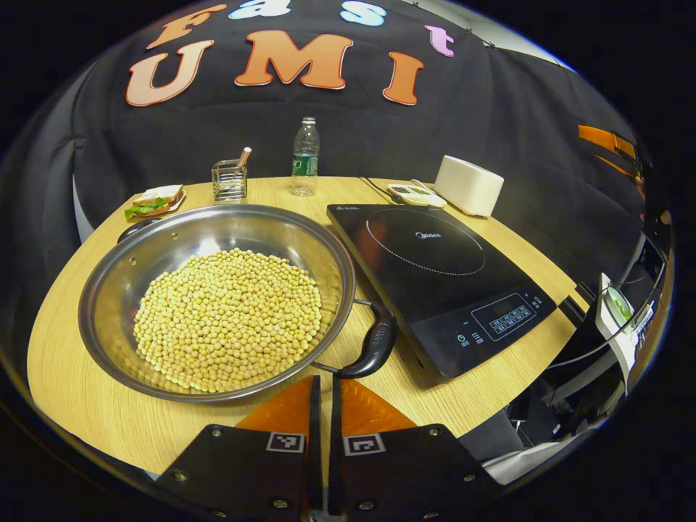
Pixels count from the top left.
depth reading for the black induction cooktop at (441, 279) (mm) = 263
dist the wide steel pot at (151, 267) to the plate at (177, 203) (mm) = 303
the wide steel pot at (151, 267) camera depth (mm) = 214
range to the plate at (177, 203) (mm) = 419
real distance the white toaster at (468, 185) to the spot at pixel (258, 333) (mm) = 679
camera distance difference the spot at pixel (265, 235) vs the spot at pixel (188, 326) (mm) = 108
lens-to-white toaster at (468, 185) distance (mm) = 588
